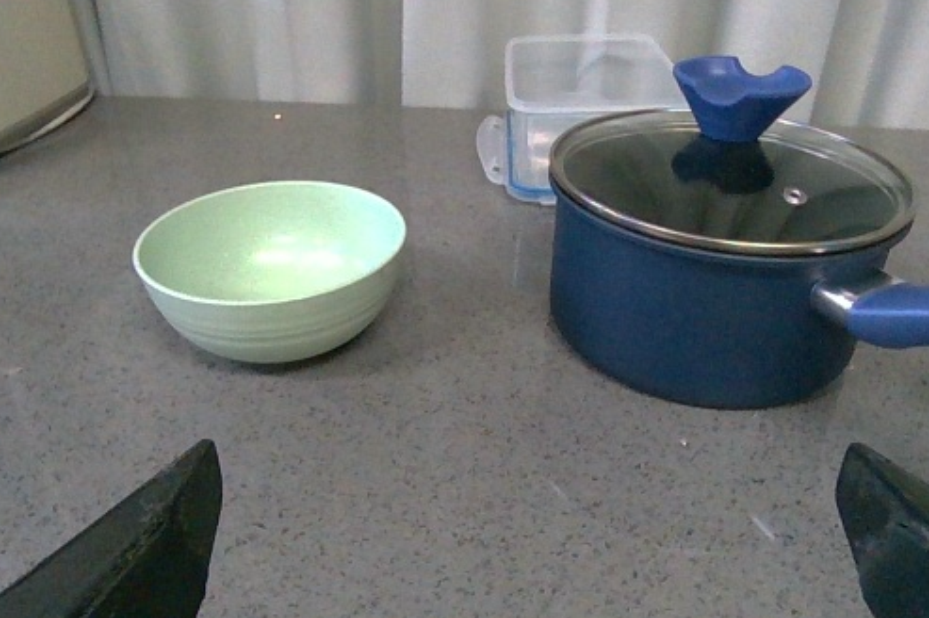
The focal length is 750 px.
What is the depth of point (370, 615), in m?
0.256
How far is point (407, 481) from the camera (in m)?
0.310
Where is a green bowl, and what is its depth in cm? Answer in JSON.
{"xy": [270, 274], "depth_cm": 43.4}
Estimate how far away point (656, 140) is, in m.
0.390
